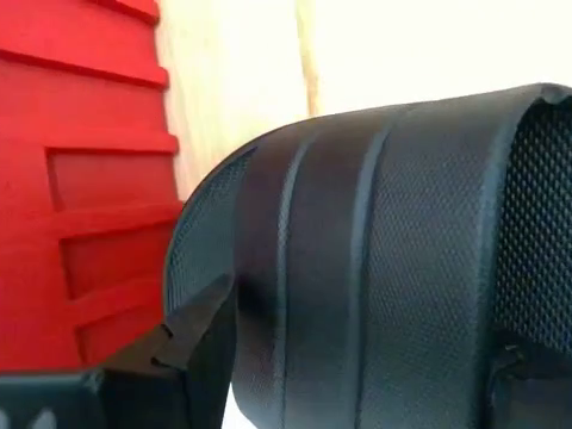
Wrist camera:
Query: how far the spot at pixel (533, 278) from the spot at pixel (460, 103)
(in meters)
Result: about 0.042m
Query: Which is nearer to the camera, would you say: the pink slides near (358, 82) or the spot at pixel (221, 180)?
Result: not in the image
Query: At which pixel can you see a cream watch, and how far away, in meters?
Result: no cream watch visible
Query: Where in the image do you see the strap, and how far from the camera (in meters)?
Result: (387, 249), 0.078m
